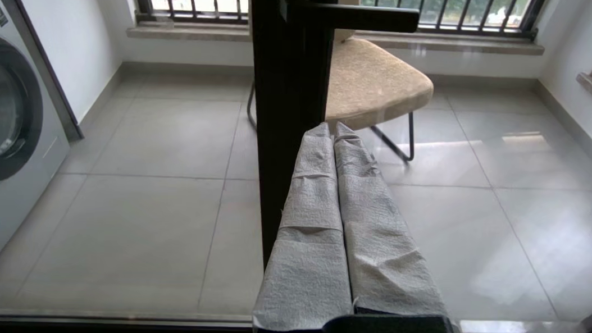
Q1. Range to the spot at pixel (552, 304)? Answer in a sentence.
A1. The spot at pixel (552, 304) sits about 1.20 meters away.

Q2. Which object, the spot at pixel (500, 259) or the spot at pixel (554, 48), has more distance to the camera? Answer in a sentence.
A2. I'd go with the spot at pixel (554, 48).

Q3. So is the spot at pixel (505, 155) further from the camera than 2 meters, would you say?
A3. no

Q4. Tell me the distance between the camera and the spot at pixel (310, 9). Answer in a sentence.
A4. It's roughly 0.32 meters from the lens.

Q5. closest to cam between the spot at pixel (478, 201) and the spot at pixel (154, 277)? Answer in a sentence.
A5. The closer one is the spot at pixel (154, 277).

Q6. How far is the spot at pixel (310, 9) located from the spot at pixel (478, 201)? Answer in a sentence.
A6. That's roughly 1.42 meters.

